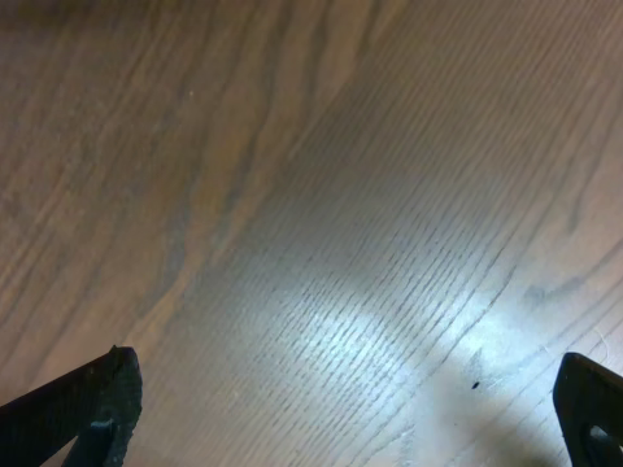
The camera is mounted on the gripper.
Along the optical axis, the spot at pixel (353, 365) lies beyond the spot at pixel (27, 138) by 53 mm.
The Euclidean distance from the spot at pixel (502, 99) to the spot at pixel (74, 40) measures 229 mm.
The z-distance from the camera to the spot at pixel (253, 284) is 253 mm.
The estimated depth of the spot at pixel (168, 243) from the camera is 242 mm.
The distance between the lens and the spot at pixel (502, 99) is 239 mm.
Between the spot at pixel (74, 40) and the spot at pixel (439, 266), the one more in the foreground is the spot at pixel (74, 40).
